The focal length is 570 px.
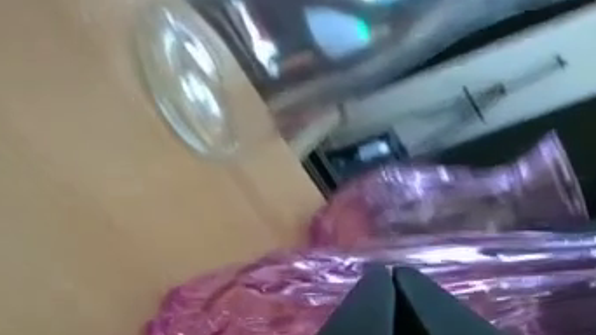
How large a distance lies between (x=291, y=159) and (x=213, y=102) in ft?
0.21

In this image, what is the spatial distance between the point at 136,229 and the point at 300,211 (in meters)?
0.11

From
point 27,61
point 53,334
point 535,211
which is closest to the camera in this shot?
point 53,334

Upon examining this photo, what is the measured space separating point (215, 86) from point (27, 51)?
0.295 ft

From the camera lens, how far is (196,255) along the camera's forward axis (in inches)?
6.35

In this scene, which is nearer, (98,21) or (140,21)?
(98,21)

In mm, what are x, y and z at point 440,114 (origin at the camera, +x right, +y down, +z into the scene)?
(879, -326, 3444)

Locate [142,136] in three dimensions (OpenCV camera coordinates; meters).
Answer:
(-0.043, -0.008, 0.159)

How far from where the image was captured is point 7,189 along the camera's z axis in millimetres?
110

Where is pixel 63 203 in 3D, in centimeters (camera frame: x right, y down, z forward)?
(-4.9, 0.8, 12.2)

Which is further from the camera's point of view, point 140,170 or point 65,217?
point 140,170

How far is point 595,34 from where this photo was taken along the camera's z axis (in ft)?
9.89

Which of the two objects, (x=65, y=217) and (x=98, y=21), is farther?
(x=98, y=21)

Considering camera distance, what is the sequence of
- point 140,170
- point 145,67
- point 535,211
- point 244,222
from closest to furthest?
point 140,170 < point 145,67 < point 244,222 < point 535,211

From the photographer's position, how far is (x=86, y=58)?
149 millimetres

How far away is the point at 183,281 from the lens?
150 mm

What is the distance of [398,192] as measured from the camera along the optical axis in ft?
0.77

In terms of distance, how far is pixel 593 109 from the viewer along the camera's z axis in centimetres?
294.8

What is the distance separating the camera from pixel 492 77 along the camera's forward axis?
3.31m

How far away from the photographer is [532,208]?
0.22m

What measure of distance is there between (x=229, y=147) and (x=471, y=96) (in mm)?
3346

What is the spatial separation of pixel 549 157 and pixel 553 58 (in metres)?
3.27
